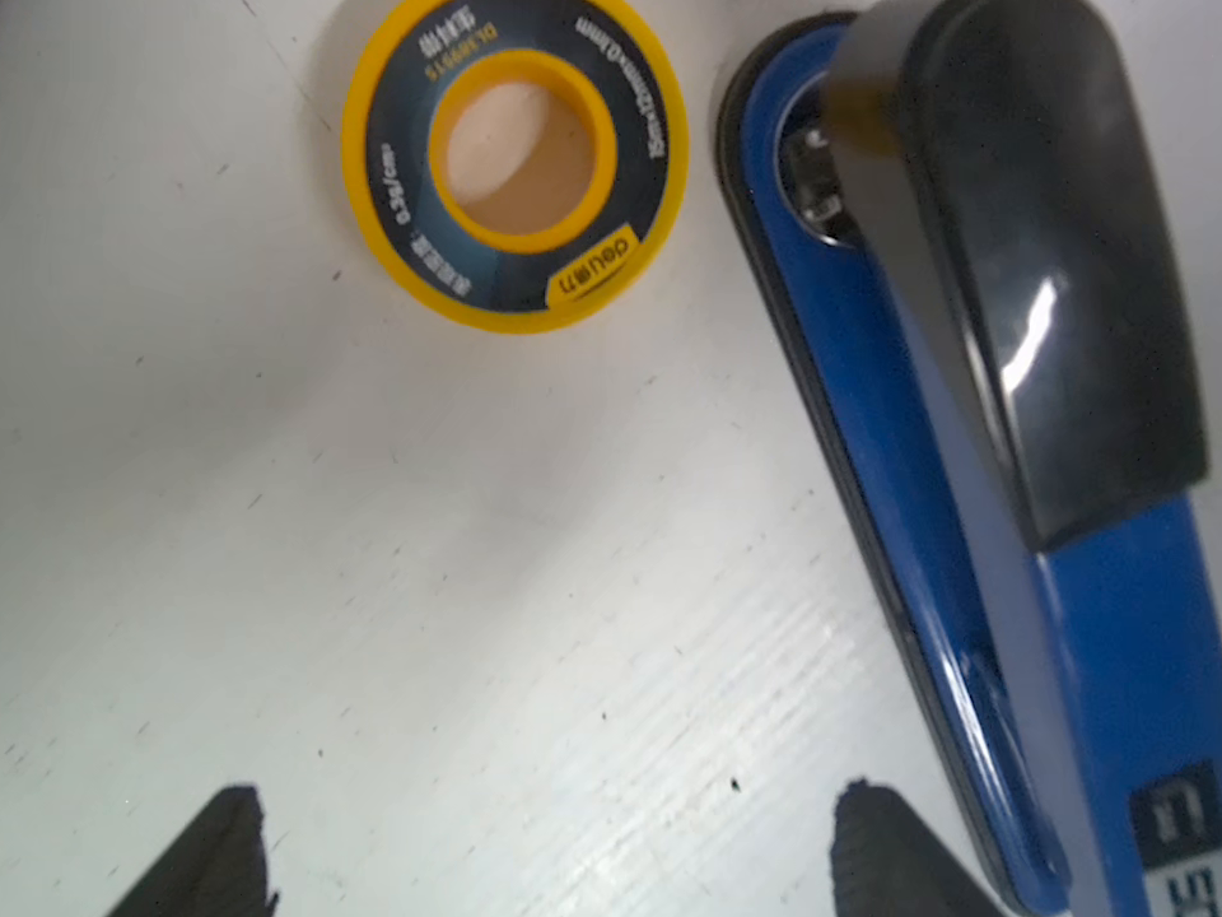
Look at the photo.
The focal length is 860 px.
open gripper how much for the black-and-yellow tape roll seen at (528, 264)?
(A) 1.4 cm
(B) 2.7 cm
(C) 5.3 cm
(C)
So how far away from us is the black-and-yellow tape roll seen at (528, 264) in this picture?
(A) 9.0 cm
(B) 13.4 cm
(B)
